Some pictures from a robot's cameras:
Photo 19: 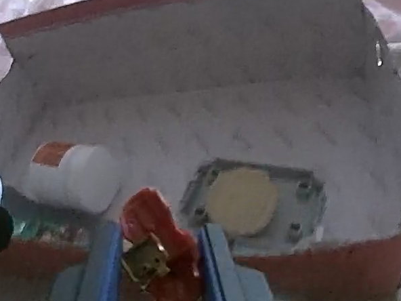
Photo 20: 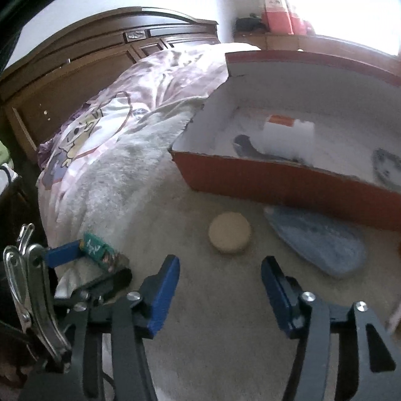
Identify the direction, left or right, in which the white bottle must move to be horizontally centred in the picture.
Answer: left
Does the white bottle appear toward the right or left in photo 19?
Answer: left
